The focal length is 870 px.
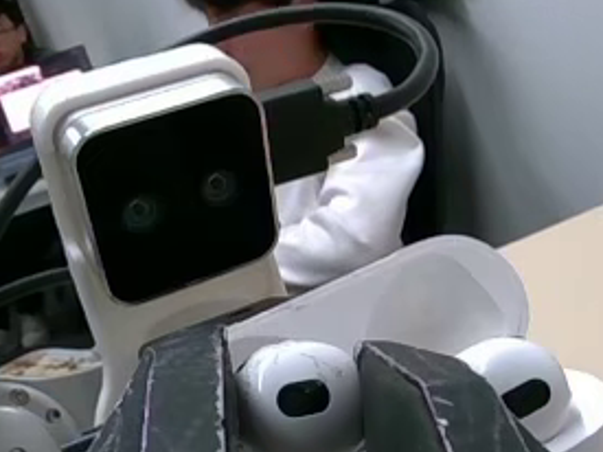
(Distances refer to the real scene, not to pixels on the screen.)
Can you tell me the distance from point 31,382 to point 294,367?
0.166m

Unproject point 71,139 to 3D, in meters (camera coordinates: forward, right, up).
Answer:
(0.170, -0.045, 0.017)

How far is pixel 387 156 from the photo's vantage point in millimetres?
1054

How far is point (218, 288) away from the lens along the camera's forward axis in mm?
189

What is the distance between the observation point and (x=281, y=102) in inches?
7.63

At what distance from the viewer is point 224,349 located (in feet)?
0.294

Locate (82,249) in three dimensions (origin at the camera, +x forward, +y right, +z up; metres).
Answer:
(0.182, -0.046, -0.005)

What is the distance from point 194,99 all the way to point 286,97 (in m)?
0.026

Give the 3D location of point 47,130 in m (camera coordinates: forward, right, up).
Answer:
(0.175, -0.051, 0.019)

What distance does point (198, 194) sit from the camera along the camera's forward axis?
0.184 metres

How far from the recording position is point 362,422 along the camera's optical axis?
0.319 ft

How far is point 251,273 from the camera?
19.1cm

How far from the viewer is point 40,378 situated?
0.783 feet

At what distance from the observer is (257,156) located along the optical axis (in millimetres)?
187
